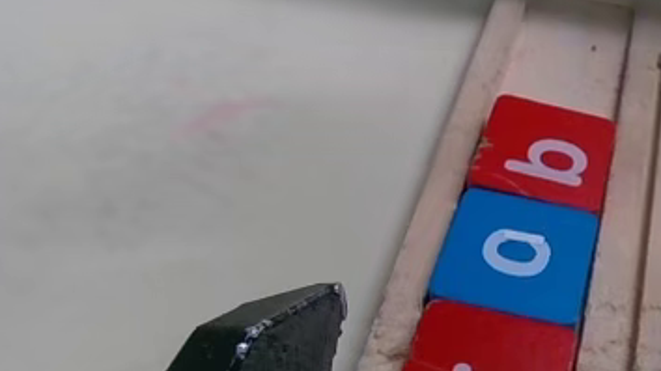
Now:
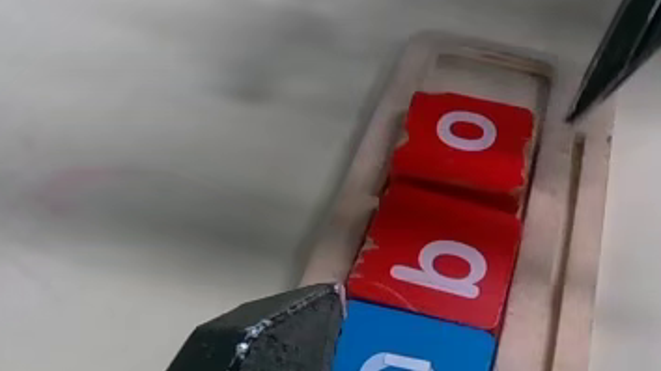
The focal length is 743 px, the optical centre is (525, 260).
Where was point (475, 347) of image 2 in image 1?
[581, 225]
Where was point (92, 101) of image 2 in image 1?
[219, 46]
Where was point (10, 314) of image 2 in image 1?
[178, 219]
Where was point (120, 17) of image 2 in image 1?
out of view
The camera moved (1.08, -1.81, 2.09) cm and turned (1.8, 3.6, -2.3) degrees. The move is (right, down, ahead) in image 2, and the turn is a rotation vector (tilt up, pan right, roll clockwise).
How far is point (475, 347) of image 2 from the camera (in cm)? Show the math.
In image 1: (581, 225)
Lens distortion: small
With the camera's turn undone = (581, 225) rotated by (-1.8, -3.6, 2.3) degrees = (535, 250)
Parallax in y = 250 - 347 = -97 px
Pixels from centre = 250 - 260 = -10 px
Depth = (focal length * move down - pixels from centre * move ahead) / parallax = (743 * (-1.81) - (-10) * 2.09) / (-97) = (-1344.83 - (-20.9)) / (-97) = -1323.93 / (-97) = 13.6 cm
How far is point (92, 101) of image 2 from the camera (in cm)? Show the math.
In image 1: (219, 46)
Lens distortion: small
With the camera's turn undone = (219, 46) rotated by (-1.8, -3.6, 2.3) degrees = (175, 52)
Parallax in x = 175 - 92 = 83 px
Pixels from centre = 175 - 525 = -350 px
Depth = (focal length * move right - pixels from centre * move ahead) / parallax = (743 * 1.08 - (-350) * 2.09) / 83 = (802.44 - (-731.5)) / 83 = 1533.94 / 83 = 18.5 cm
